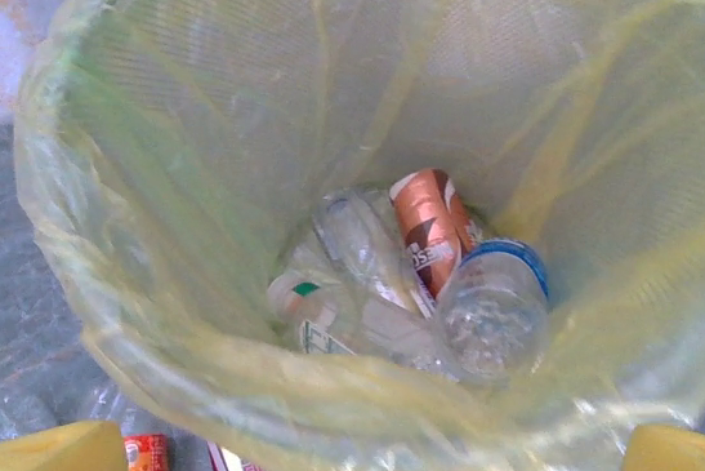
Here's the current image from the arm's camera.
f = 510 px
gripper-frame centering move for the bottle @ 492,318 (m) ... 0.065 right / 0.079 down
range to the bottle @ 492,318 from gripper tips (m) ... 0.195
